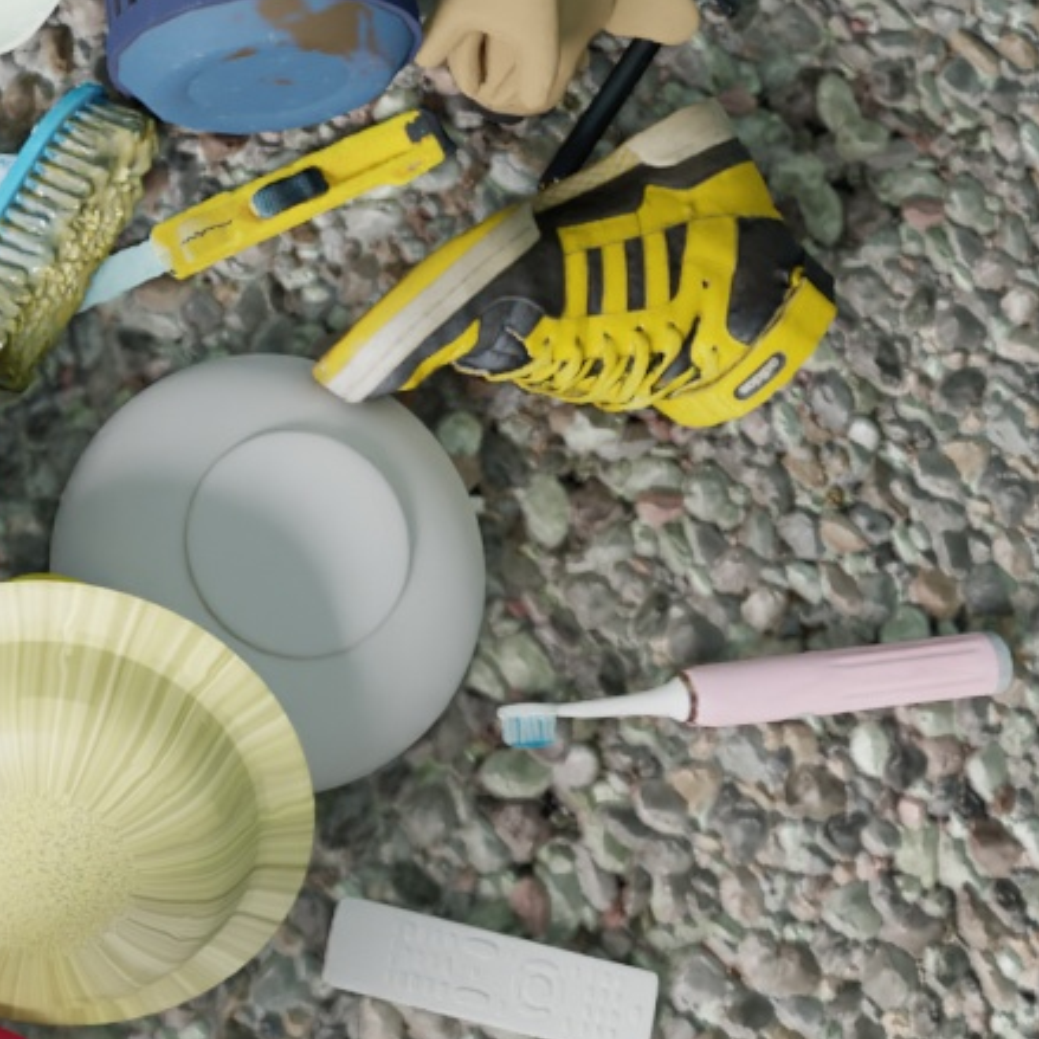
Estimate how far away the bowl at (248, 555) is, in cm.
84.7
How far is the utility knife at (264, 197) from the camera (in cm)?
92.6
